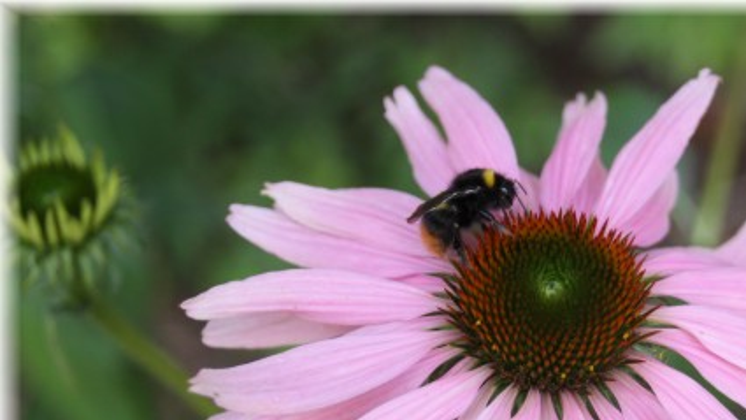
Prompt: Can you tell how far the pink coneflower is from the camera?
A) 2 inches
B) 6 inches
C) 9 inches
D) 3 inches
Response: C

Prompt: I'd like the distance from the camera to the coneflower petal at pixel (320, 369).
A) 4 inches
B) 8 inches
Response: B

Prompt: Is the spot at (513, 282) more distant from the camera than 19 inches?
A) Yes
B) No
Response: B

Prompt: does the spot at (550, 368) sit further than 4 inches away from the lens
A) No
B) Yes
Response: B

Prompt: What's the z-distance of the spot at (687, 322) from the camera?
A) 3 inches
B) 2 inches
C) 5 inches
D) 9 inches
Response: D

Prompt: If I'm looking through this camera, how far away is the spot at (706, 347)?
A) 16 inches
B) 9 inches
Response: B

